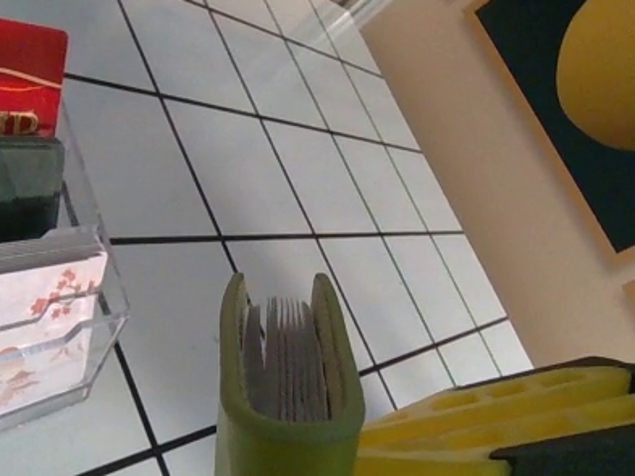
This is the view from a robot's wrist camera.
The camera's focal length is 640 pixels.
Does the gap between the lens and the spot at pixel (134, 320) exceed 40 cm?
No
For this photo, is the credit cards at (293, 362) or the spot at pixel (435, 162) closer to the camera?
Of the spot at pixel (435, 162) and the credit cards at (293, 362), the one nearer the lens is the credit cards at (293, 362).
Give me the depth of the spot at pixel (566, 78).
Along the camera's viewing axis, the spot at pixel (566, 78) is 70.5 cm out.
